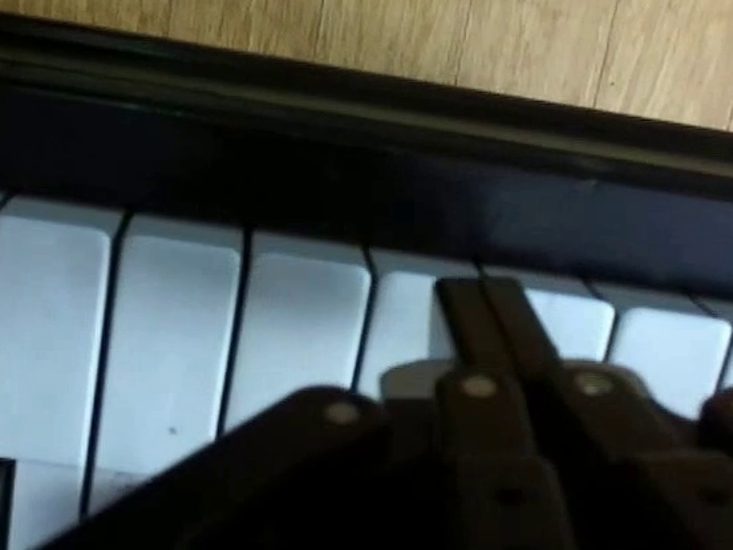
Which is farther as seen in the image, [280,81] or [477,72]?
[477,72]

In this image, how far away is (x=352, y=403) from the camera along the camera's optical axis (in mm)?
122

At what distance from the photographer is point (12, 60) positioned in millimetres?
182

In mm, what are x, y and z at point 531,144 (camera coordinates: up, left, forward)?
(26, -33, 197)

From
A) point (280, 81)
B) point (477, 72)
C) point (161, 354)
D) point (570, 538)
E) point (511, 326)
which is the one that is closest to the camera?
point (570, 538)

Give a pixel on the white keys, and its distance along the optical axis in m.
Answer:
(43, 327), 0.171 m

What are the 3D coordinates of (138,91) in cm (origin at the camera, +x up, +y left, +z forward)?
(3.5, 4.3, 18.1)

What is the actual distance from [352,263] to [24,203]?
0.06 m

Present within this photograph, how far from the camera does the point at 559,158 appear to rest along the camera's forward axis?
19.6 cm

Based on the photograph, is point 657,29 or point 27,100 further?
point 657,29

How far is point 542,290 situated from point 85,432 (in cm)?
8.8

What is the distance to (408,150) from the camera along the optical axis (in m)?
0.19

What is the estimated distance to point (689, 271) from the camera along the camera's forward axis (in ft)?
0.66

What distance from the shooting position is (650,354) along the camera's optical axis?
7.38 inches

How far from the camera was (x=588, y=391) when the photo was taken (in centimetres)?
12.9

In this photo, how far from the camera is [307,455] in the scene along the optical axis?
4.39 inches

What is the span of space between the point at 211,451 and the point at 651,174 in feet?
0.40

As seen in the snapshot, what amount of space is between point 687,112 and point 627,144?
74.6 cm
